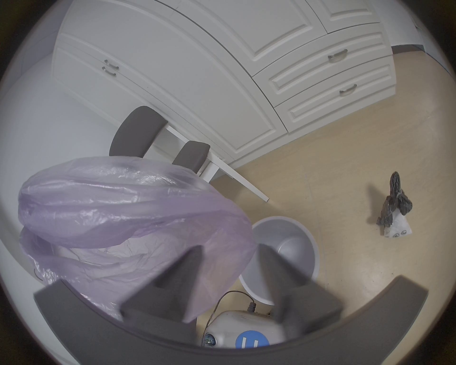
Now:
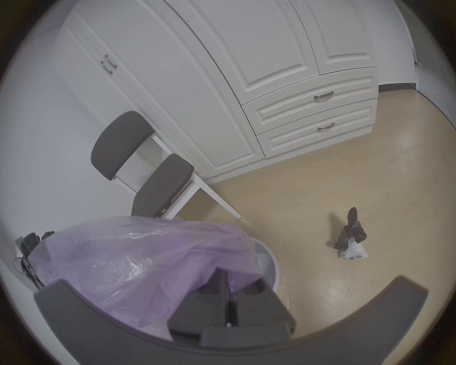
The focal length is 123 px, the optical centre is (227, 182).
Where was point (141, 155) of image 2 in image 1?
[158, 149]
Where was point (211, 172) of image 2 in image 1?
[232, 157]
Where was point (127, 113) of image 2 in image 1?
[138, 109]
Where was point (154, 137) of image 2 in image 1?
[168, 127]
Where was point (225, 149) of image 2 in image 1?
[243, 129]
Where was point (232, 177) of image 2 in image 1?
[254, 159]
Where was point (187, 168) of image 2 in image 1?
[203, 147]
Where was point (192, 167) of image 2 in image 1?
[208, 146]
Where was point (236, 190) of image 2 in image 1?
[261, 172]
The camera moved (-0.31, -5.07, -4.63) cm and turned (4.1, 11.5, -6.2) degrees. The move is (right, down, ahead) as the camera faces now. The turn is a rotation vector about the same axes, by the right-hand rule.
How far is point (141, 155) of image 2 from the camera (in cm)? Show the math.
In image 1: (158, 149)
Lens distortion: too large to triangulate
Depth by eye ≈ 76.9 cm
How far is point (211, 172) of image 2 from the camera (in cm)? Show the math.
In image 1: (232, 157)
Lens distortion: small
With the camera's turn undone = (232, 157) rotated by (-4.1, -11.5, 6.2) degrees = (209, 165)
Disparity in y = 165 - 172 = -7 px, too small to triangulate
Depth by eye ≈ 89.7 cm
